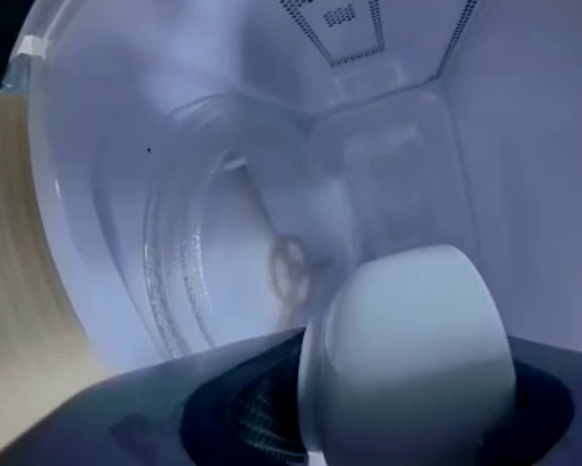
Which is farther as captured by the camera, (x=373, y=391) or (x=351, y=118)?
(x=351, y=118)

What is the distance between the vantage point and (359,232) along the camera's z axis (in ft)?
0.908

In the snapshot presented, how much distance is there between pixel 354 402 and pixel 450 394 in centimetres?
2.9

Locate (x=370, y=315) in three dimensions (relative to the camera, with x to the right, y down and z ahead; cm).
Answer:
(2.5, 2.7, 7.4)

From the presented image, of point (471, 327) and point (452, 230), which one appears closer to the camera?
point (471, 327)

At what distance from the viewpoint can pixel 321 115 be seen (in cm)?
24.4

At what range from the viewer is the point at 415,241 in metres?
0.253

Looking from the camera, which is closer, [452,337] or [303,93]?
[452,337]

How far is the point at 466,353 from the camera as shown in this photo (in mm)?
56

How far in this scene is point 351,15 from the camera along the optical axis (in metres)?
0.110

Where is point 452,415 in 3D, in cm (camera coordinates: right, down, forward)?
(4.2, 5.6, 5.1)

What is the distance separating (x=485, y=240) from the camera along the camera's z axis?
0.189 m

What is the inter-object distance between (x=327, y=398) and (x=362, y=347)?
0.068ft

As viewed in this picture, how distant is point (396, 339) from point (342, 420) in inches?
1.20

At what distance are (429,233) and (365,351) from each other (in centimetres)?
22.1

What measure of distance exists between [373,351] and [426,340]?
0.055ft

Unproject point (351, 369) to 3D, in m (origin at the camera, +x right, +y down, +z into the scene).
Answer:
(0.017, 0.043, 0.069)

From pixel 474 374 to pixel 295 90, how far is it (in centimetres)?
22.2

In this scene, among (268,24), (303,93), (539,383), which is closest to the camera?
(539,383)

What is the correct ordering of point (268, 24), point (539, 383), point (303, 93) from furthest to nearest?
point (303, 93)
point (268, 24)
point (539, 383)

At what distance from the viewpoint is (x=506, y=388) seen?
0.151 ft

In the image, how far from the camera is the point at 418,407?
2.23 inches

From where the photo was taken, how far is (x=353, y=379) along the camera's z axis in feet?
0.223
